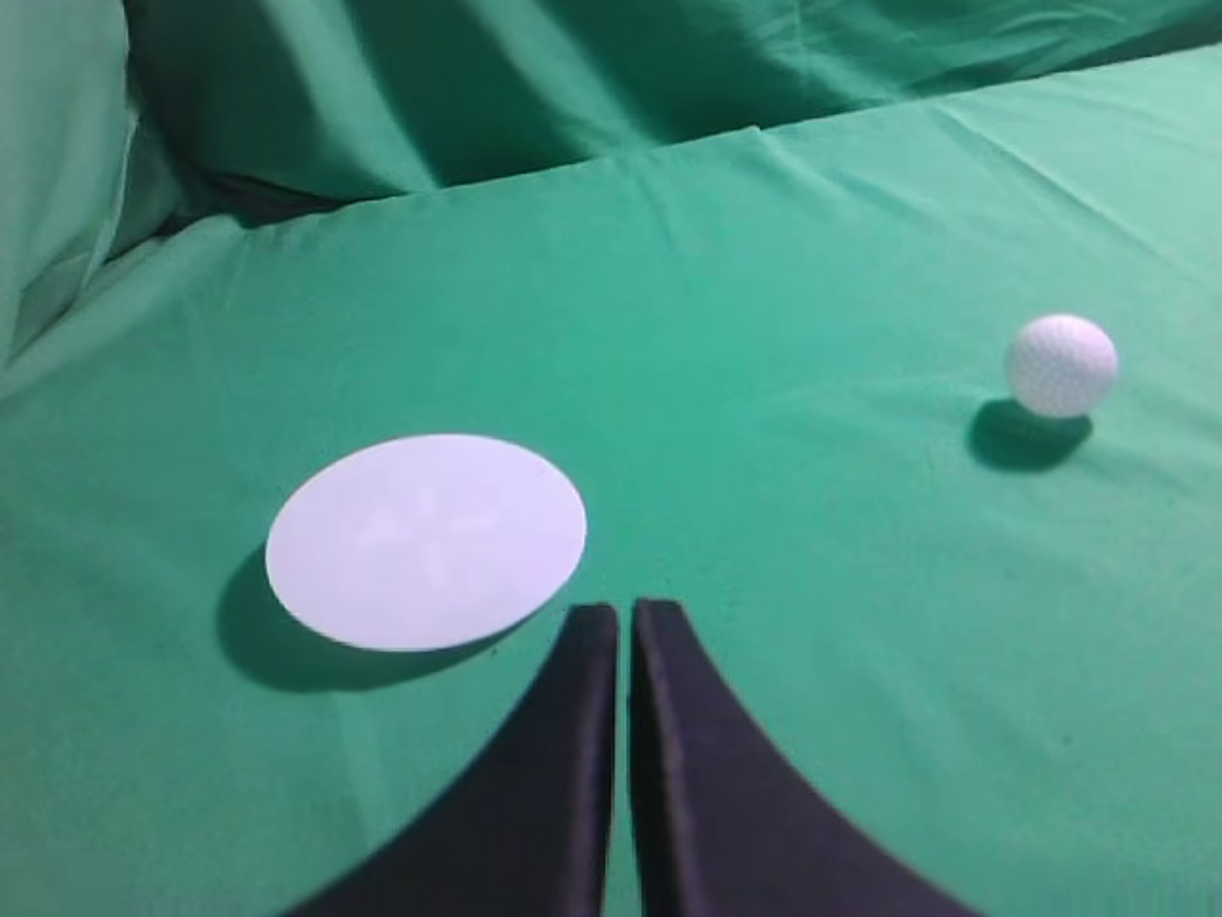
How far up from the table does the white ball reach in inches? In this pose, the height of the white ball is 1.5 inches.
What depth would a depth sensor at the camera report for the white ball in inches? The depth of the white ball is 14.0 inches.
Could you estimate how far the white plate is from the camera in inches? The z-distance from the camera to the white plate is 14.1 inches.
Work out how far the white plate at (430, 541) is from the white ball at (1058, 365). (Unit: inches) As the crow flies, the white plate at (430, 541) to the white ball at (1058, 365) is 9.7 inches.
